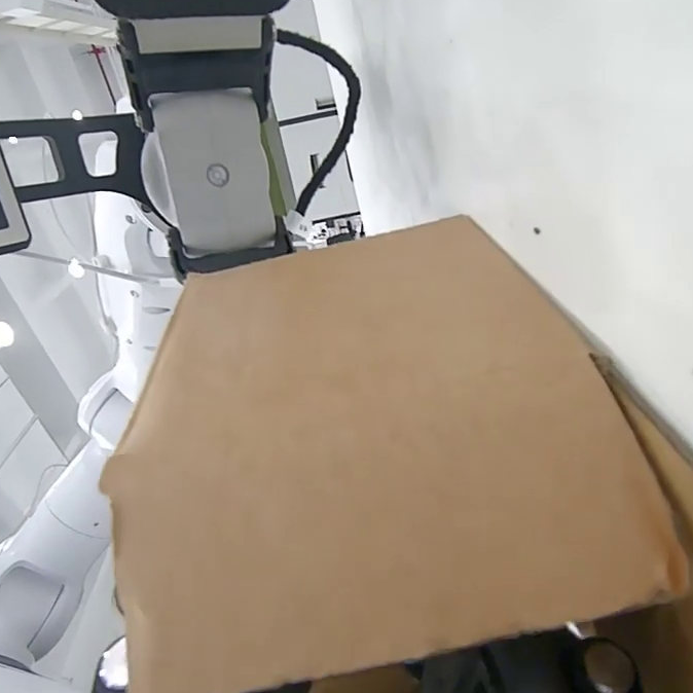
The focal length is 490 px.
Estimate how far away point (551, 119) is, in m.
0.07
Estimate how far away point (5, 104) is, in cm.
500.5
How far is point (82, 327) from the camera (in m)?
5.60
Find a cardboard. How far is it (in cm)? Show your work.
Position in the image: (374, 453)
Edge pixels: (112, 509), (613, 398)
Size in the image = √((613 - 112)² + (509 - 398)²) = 513 px
True size ≈ 6.8 cm
Depth = focal length · true size / size in the image = 490 · 6.8 / 513 = 6.5 cm
